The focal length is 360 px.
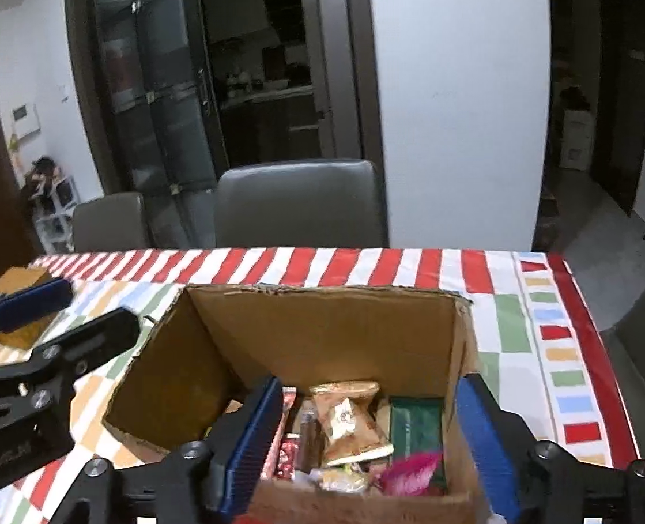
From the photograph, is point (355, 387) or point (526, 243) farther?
point (526, 243)

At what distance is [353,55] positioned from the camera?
43.10 inches

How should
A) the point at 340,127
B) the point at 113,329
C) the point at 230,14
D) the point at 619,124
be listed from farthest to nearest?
the point at 230,14, the point at 619,124, the point at 340,127, the point at 113,329

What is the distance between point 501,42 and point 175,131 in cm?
145.4

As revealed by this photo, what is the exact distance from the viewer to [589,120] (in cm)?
232.7

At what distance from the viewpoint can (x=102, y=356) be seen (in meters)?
0.116

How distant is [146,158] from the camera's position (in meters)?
1.693

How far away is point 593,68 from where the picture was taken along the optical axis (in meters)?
2.124

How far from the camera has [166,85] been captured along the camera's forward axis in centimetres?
142.8

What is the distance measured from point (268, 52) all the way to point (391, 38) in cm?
274.3

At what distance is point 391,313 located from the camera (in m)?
0.256

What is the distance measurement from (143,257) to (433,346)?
2.184 feet

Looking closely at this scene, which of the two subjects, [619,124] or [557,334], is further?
[619,124]

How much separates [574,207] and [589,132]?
3.346 ft

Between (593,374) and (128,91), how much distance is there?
205.4cm

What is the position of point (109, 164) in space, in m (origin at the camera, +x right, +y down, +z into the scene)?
(-1.224, -0.563, 1.705)

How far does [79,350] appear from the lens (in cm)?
10.7

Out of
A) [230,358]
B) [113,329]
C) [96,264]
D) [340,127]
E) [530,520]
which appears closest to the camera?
[530,520]

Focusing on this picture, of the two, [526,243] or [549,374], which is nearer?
[549,374]

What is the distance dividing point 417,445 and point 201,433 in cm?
19.9

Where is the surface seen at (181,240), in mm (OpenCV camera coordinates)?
(-805, -128, 1918)

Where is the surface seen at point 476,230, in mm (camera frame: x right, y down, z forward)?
(601, -131, 1298)

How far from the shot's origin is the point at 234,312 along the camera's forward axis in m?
0.296
